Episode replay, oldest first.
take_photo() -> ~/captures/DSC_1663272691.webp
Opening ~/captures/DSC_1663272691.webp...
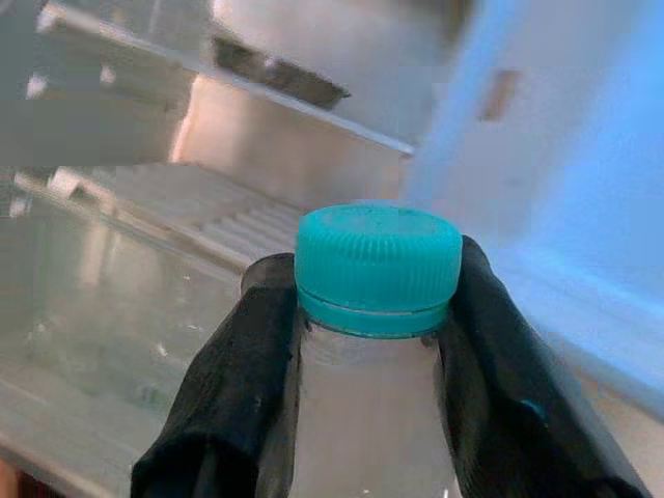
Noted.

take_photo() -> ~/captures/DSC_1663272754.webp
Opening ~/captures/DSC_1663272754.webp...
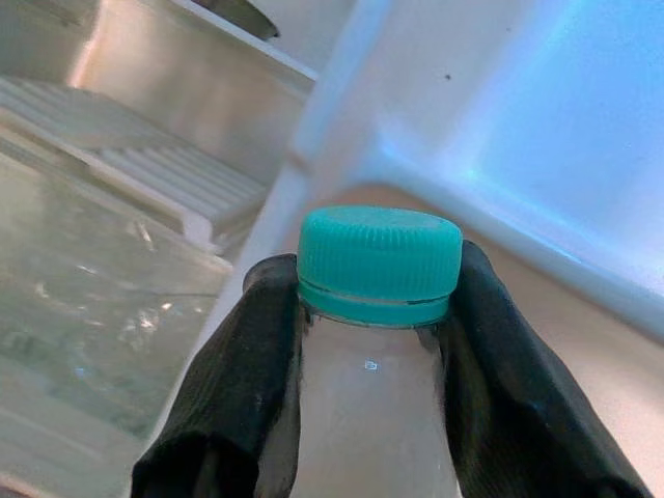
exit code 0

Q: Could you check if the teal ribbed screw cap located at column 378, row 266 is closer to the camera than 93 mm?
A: yes
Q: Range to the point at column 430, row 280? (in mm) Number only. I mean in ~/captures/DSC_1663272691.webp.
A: 68
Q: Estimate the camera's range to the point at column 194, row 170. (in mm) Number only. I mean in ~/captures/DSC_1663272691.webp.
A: 573
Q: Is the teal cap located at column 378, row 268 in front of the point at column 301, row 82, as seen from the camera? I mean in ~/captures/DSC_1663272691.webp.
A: yes
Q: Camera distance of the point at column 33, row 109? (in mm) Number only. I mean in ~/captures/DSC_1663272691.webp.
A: 401
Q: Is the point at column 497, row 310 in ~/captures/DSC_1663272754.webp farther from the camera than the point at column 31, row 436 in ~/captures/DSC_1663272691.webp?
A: no
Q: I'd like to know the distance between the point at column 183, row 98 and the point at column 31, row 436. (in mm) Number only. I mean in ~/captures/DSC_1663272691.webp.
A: 441
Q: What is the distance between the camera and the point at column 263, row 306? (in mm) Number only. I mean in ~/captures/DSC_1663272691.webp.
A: 69
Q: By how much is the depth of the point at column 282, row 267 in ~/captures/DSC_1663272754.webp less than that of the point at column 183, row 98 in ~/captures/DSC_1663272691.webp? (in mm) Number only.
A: 503
